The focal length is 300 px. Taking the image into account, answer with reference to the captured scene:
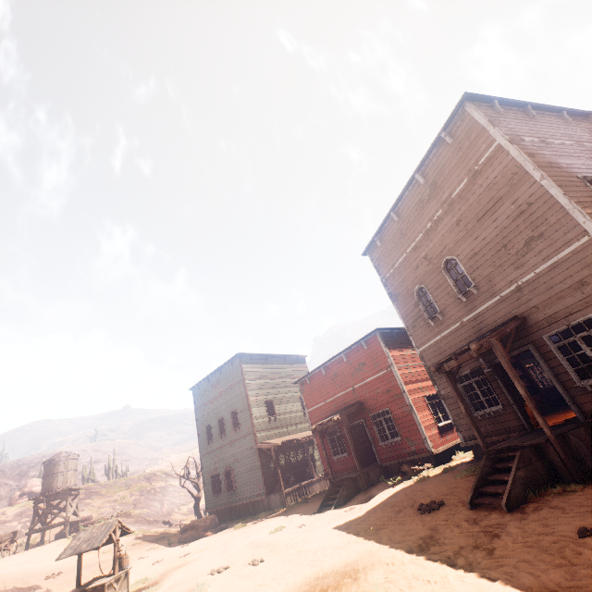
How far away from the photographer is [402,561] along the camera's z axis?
5.92 m

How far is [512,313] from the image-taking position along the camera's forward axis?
9.62 m

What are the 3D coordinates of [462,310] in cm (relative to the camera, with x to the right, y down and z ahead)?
(640, 55, 1141)

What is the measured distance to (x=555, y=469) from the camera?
23.8 ft

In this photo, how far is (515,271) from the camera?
370 inches

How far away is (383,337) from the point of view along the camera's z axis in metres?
16.1

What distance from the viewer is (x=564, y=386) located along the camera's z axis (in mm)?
8500

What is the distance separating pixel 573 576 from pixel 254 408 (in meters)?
20.7

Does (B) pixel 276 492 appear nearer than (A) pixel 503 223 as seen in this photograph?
No

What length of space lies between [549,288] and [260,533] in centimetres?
1476

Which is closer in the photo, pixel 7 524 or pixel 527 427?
pixel 527 427

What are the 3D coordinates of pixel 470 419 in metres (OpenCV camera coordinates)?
(5.56, 3.94, 9.45)

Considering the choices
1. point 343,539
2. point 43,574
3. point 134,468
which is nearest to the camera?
point 343,539

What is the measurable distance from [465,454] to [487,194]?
11.2 metres

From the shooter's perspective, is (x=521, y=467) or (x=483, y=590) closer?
(x=483, y=590)

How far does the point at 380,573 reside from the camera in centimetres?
572

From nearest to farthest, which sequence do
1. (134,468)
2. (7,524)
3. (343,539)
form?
(343,539), (7,524), (134,468)

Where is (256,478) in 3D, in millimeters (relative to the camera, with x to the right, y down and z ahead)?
(-2752, 12787, 20719)

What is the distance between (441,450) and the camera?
13570mm

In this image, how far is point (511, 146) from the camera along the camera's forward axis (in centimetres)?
906

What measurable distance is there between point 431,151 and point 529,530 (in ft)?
39.1

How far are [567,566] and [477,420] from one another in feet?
26.0

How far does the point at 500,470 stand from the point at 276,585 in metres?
6.59
